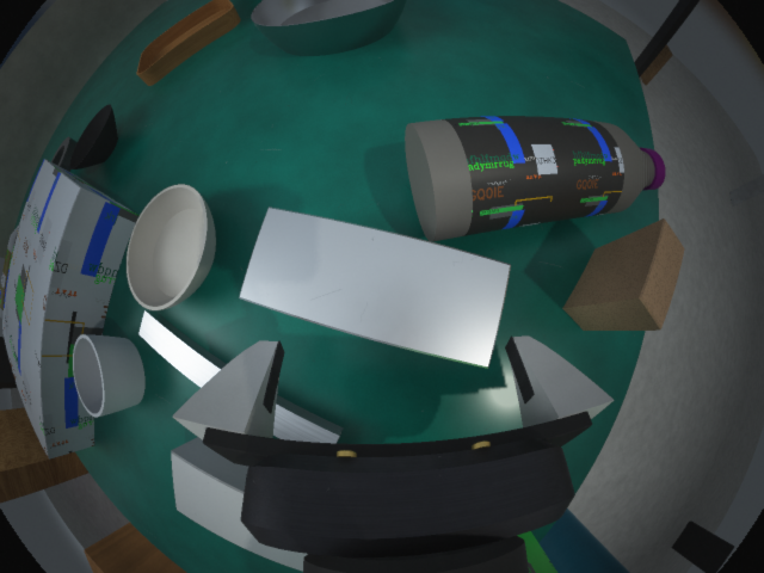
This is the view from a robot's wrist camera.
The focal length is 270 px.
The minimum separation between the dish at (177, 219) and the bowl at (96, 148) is 165 mm.
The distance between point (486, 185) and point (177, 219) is 191 mm.
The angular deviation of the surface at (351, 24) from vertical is 11 degrees.
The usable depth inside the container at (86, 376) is 40 mm.
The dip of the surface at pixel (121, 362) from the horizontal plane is 87 degrees.
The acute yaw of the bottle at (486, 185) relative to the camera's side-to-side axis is 11 degrees.
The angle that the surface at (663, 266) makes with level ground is 0 degrees.
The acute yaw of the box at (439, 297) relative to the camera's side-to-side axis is 15 degrees.
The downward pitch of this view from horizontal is 82 degrees.
